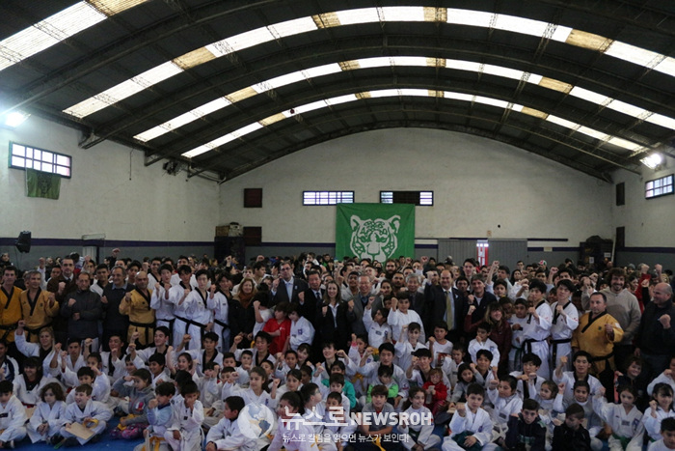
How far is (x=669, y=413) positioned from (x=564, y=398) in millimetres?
1086

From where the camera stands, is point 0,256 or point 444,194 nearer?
point 0,256

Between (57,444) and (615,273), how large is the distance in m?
7.32

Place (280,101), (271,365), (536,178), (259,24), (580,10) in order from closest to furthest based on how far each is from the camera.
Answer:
(271,365) < (580,10) < (259,24) < (280,101) < (536,178)

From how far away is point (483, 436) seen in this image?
5.52 metres

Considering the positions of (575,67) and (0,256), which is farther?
(575,67)

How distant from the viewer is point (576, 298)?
739cm

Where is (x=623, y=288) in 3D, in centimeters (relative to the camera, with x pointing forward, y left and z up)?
(691, -399, -87)

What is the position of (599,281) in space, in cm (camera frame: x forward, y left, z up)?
(1008, -532, -114)

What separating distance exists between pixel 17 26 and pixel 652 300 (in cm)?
1204

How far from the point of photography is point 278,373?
645 centimetres

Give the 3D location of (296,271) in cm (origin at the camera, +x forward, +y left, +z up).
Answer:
(1344, 111, -125)

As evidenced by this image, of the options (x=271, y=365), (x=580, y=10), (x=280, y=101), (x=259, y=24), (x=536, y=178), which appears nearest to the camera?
(x=271, y=365)

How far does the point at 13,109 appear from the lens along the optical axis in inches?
471

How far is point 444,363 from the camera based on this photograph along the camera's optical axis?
670cm

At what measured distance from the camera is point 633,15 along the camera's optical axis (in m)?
10.1

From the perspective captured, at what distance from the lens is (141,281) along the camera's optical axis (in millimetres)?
7129

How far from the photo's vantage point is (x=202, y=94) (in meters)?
15.7

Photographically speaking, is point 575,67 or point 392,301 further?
point 575,67

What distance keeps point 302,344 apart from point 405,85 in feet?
43.1

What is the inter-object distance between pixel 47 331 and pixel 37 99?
756 cm

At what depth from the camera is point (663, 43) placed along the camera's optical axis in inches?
432

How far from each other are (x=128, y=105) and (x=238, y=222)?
965 centimetres
